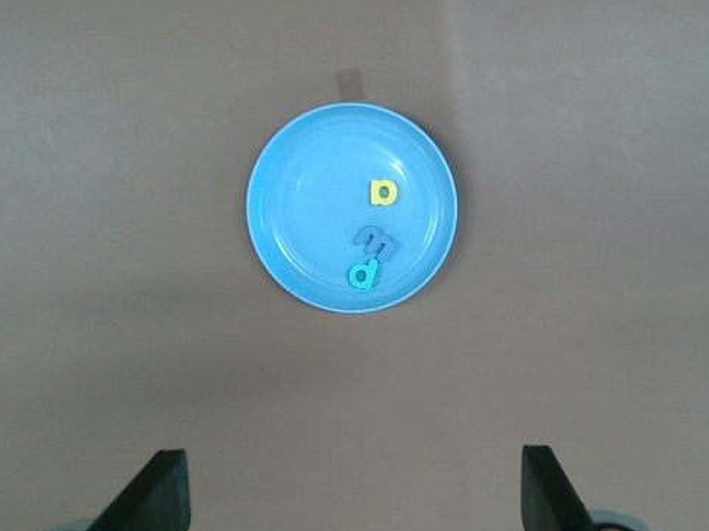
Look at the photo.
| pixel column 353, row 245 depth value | 21.8 in |
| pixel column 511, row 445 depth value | 23.0 in |
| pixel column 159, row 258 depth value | 22.5 in |
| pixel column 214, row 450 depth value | 23.7 in |
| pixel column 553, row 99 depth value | 20.6 in |
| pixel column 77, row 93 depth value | 21.6 in |
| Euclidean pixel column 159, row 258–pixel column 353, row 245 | 7.6 in |
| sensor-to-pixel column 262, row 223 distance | 21.3 in |
